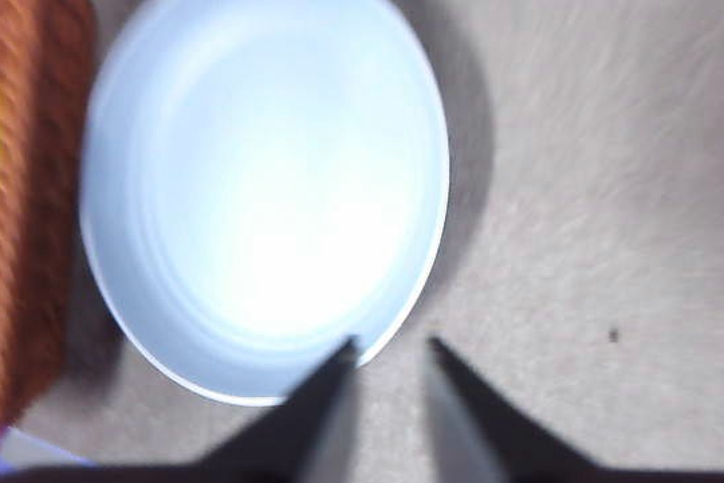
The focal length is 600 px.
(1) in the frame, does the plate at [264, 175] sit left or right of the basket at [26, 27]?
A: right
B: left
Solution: A
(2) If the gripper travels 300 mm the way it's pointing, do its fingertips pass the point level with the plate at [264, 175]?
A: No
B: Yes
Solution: B
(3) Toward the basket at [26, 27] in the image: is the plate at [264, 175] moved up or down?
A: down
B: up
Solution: B
